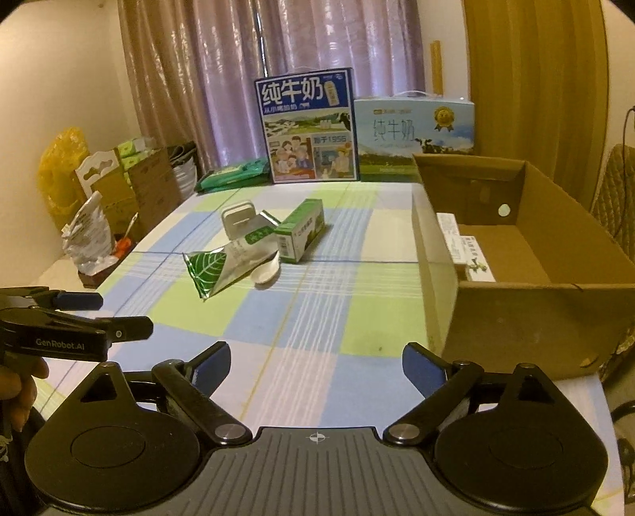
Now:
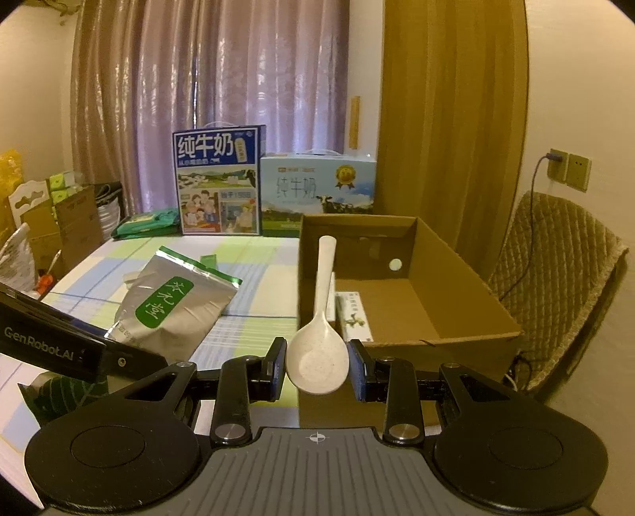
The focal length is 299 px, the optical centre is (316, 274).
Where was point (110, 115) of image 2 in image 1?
[173, 79]
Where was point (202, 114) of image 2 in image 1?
[273, 67]
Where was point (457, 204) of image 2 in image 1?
[550, 152]
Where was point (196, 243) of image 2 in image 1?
[290, 191]
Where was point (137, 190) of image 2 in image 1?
[212, 148]
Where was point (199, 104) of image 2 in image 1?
[269, 58]
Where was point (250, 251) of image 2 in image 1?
[351, 196]
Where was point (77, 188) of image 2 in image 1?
[149, 152]
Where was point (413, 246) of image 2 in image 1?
[522, 192]
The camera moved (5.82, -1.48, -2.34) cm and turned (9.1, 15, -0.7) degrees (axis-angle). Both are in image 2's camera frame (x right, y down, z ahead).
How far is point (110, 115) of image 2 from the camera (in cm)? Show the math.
Match in image 1: (173, 79)
Lens distortion: too large to triangulate
Estimated depth ~ 131.7 cm
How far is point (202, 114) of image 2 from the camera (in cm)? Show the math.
Match in image 1: (273, 67)
Lens distortion: too large to triangulate
Estimated depth ~ 137.2 cm
